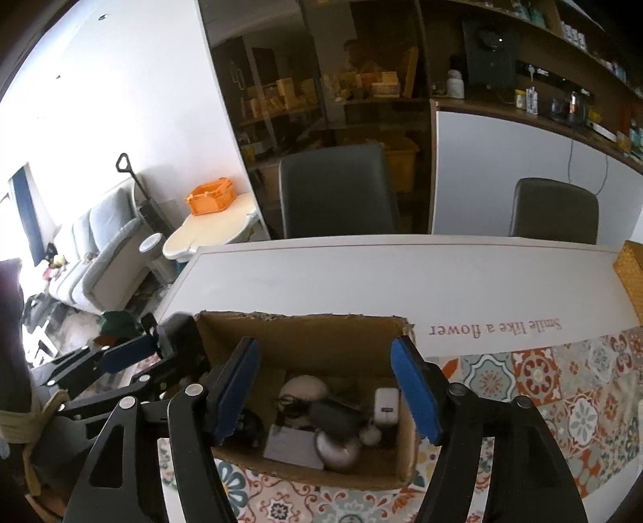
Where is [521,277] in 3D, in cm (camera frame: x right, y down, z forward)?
(39.9, 0.1, 38.8)

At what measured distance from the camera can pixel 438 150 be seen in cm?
75.1

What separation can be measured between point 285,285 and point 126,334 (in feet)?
1.425

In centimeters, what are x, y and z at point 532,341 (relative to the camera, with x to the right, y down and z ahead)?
(34.5, 10.7, 29.4)

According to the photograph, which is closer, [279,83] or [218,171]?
[279,83]

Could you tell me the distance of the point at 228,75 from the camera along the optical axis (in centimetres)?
74.3

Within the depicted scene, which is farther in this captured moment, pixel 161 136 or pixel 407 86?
pixel 161 136

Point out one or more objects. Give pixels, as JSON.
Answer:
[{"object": "grey sofa", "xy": [100, 241]}, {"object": "patterned tile-print cloth", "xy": [562, 386]}]

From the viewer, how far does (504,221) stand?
0.861 metres

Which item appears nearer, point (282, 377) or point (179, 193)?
point (282, 377)

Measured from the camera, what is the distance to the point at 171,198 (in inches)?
64.14

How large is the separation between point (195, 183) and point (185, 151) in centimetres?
25.6

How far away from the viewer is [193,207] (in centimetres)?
139.5

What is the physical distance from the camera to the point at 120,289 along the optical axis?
1416mm

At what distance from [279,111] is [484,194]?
92.9cm

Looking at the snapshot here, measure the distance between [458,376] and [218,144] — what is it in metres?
1.646

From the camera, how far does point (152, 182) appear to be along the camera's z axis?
1.528 m

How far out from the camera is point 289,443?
249 mm
